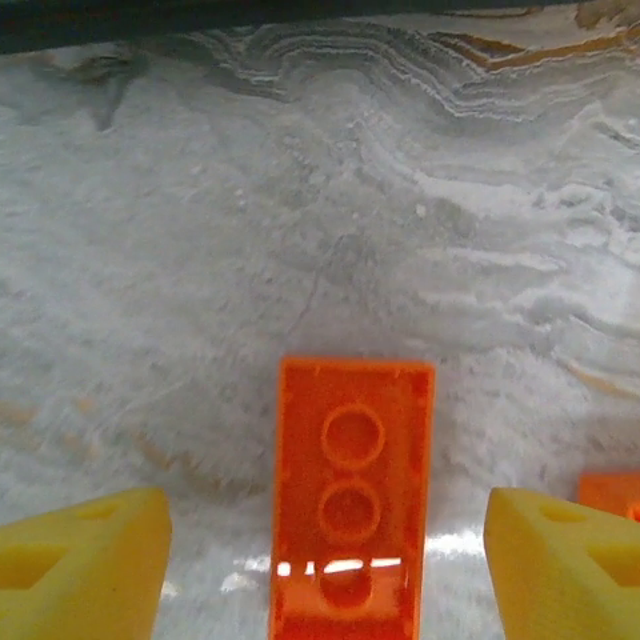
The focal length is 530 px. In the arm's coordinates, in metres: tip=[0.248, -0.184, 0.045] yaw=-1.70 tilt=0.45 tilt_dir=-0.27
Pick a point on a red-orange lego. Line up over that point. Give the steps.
Red-orange lego: at (354, 416)
Where the gripper would land: (321, 486)
Error right in the picture ≈ 0.007 m
Error up in the picture ≈ 0.015 m
Picture right, in the arm's axes = (cos(yaw), sin(yaw)) = (cos(-1.70), sin(-1.70)) = (-0.129, -0.992)
Picture up, in the arm's axes = (-sin(yaw), cos(yaw)) = (0.992, -0.129)
Move = error right × picture right + error up × picture up = 0.007 × (-0.129, -0.992) + 0.015 × (0.992, -0.129) = (0.014, -0.009) m
Target = tip + move = (0.248, -0.184) + (0.014, -0.009) = (0.262, -0.193) m
Distance to move = √(0.014² + (-0.009)²) = 0.017 m
Already lined up (within 0.02 m)? 0.017 < 0.02, so yes
